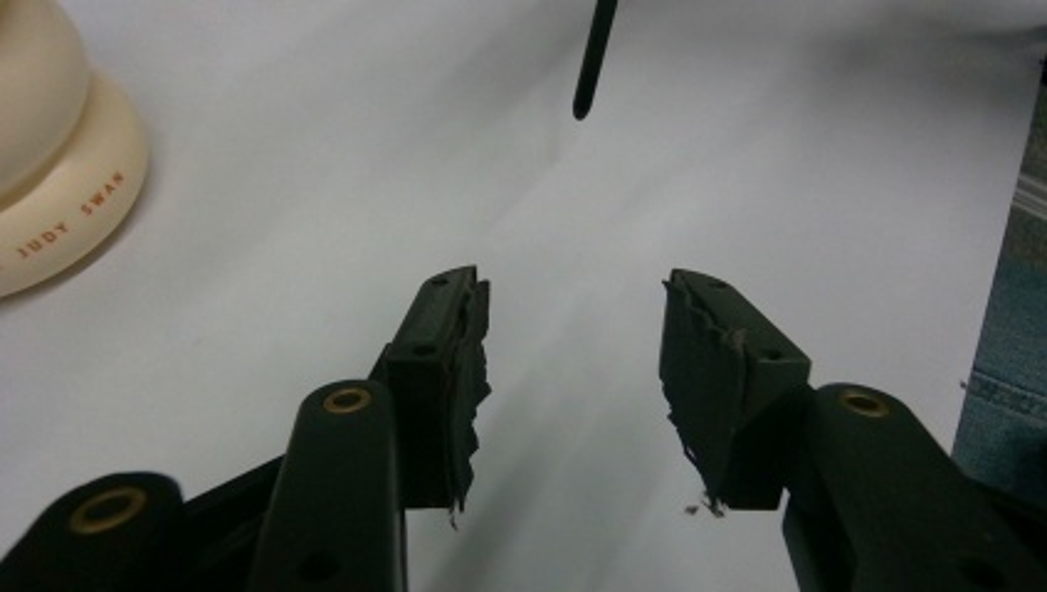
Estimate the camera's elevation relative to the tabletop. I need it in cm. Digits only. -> 16.0
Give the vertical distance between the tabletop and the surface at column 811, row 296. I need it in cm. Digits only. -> 0.0
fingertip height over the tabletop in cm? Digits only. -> 5.8
